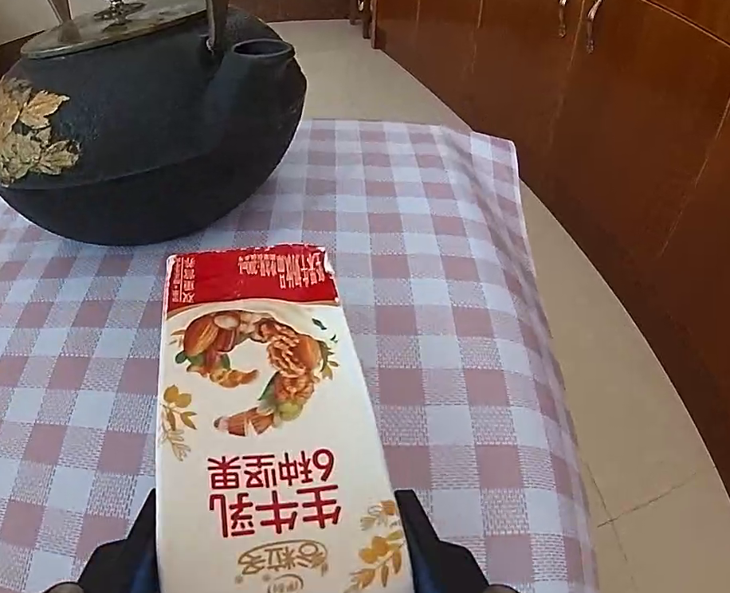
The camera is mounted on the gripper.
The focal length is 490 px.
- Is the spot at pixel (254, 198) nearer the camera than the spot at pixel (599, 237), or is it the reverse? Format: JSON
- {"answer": "spot at pixel (254, 198)"}
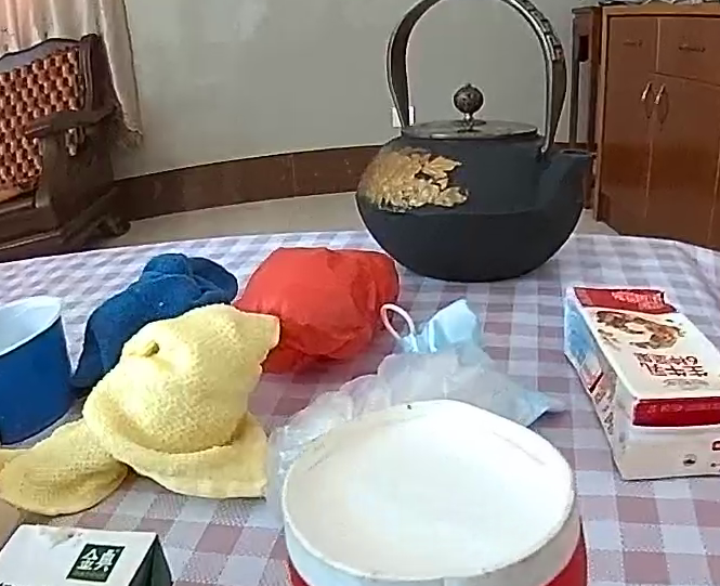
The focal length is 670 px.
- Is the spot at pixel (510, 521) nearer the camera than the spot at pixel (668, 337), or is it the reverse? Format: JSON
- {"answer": "spot at pixel (510, 521)"}
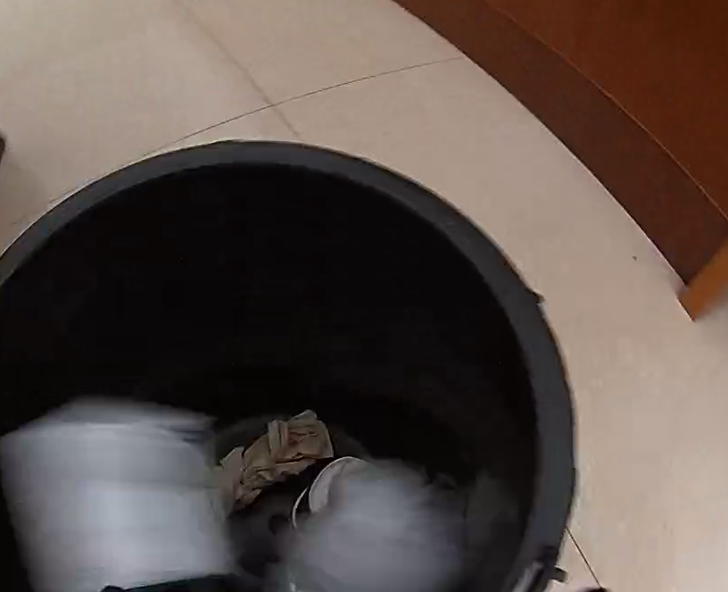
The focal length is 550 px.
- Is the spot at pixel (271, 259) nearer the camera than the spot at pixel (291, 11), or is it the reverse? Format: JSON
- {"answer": "spot at pixel (271, 259)"}
